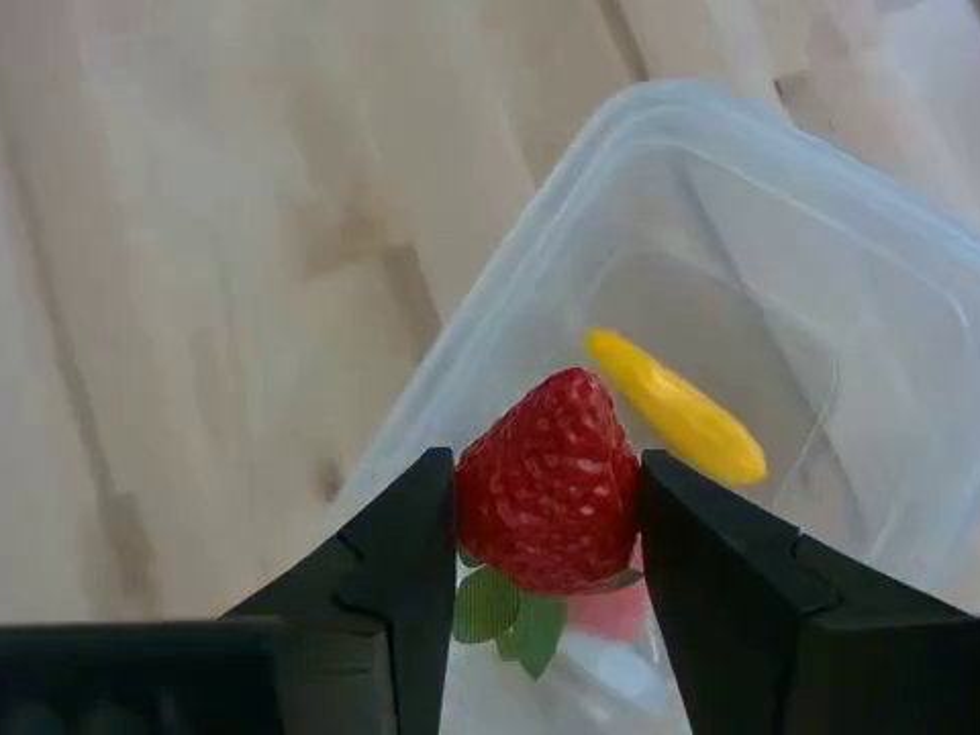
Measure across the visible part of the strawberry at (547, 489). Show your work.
Real size ≈ 3.2 cm
Edge pixels: (547, 378), (547, 595)
Size in the image = 595 - 378 = 217 px
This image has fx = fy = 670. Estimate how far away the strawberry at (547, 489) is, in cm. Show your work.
Distance from the camera = focal length · real size / size in the image = 670 · 3.2 / 217 = 9.9 cm
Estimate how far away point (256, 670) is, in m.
0.035
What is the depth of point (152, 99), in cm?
23.0
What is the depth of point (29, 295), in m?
0.220
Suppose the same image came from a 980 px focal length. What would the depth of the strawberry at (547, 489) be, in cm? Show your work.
Distance from the camera = focal length · real size / size in the image = 980 · 3.2 / 217 = 14.5 cm
